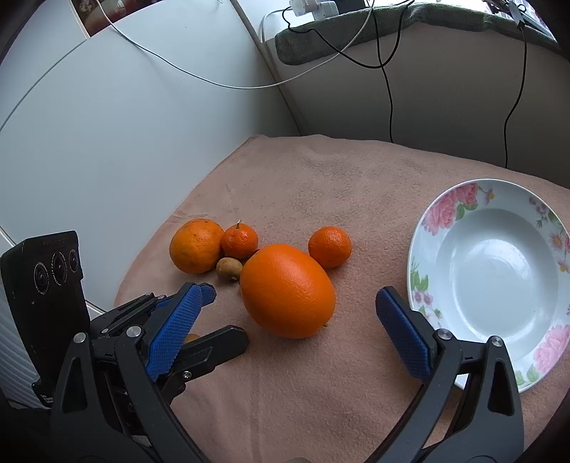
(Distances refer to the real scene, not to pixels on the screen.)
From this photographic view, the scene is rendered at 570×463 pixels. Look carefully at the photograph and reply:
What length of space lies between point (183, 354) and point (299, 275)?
8.5 centimetres

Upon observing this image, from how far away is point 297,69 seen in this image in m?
0.39

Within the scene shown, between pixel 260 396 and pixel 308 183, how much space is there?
24.3cm

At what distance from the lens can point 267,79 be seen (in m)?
0.43

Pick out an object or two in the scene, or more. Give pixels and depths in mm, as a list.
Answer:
- big orange (288, 290): 134 mm

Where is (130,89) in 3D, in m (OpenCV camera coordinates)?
(-0.253, -0.218, 0.234)

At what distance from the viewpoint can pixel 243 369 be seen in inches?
6.18

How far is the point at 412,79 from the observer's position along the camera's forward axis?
0.26m

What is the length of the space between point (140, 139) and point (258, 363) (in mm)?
358

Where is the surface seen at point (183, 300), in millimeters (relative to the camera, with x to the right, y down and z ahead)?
(-48, 35, 89)

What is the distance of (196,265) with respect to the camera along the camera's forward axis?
0.23m

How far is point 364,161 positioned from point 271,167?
5.75 inches

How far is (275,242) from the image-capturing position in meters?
0.24

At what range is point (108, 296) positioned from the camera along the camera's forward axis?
0.29 m

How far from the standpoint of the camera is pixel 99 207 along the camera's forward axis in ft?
0.83

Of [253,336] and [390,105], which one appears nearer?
[253,336]

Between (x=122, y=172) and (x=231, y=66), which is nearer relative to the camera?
(x=122, y=172)
